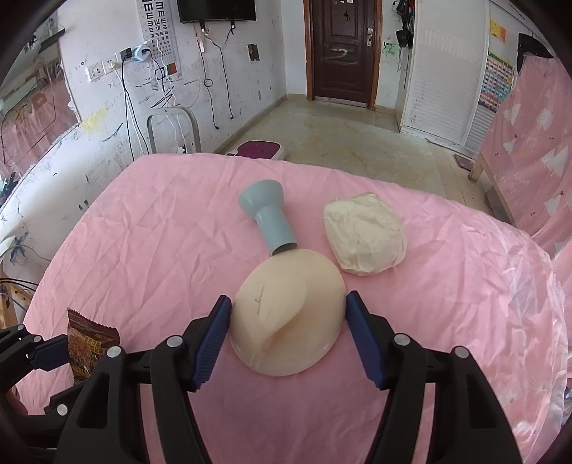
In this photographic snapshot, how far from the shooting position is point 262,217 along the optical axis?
14.0cm

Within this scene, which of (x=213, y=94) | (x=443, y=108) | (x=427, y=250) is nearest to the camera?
(x=427, y=250)

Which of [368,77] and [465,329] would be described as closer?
[465,329]

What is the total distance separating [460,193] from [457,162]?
0.583m

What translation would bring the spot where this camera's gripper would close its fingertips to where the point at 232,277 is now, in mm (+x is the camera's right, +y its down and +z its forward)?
(-35, -15, 5)

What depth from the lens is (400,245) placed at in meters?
0.115

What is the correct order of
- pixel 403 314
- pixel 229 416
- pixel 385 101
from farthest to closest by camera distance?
pixel 385 101 > pixel 403 314 > pixel 229 416

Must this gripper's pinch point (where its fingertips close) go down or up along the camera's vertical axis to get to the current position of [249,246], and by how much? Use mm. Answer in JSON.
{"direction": "up", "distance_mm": 34}

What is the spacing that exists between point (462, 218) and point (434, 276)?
0.074 meters

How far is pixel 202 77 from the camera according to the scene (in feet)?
3.533

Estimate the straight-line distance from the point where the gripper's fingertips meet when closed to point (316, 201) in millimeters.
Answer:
83

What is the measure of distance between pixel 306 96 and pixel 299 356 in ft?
9.952

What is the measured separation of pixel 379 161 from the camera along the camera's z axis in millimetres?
1507

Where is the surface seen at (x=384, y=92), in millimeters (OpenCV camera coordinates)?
(1201, -1853, 2032)

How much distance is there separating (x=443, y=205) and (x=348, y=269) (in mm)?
117

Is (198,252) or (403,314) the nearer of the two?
(403,314)

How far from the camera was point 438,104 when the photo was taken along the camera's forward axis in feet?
4.734

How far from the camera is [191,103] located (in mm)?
1102

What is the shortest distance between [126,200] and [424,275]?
0.282m

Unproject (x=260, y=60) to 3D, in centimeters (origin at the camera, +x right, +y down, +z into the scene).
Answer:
(-26.6, -182.5, 160.8)

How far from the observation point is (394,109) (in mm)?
2132

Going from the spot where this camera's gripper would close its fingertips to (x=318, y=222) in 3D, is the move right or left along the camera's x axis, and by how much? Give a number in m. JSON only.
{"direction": "right", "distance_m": 0.022}

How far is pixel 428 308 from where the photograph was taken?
0.108 meters

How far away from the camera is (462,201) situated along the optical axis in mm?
1233

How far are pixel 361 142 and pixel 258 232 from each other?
6.209ft

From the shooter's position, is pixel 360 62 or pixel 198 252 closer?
pixel 198 252

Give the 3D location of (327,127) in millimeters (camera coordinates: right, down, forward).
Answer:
(392, -1110, 1875)
